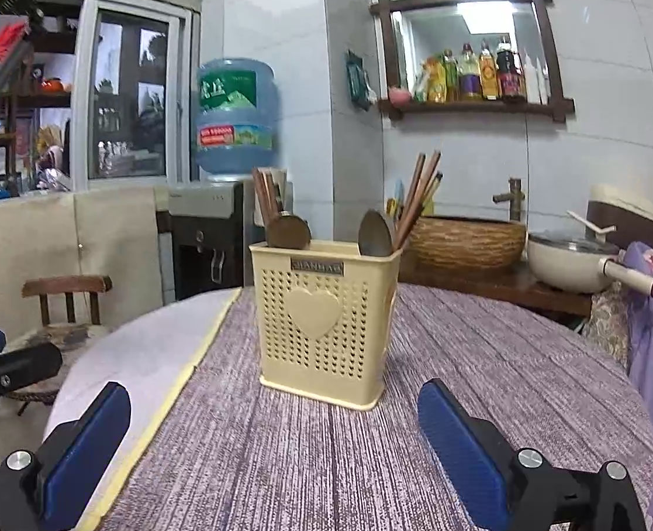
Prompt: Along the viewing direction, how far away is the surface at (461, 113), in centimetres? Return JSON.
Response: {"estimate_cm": 120.8}

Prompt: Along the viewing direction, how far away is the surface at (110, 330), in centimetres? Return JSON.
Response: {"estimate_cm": 75.8}

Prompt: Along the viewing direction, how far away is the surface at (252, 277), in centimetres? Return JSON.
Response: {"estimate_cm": 106.3}

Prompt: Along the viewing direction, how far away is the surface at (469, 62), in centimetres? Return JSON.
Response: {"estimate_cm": 108.9}

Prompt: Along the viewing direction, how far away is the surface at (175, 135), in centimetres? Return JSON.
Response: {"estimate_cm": 115.7}

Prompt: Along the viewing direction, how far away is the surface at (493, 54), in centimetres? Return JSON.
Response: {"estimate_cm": 103.1}

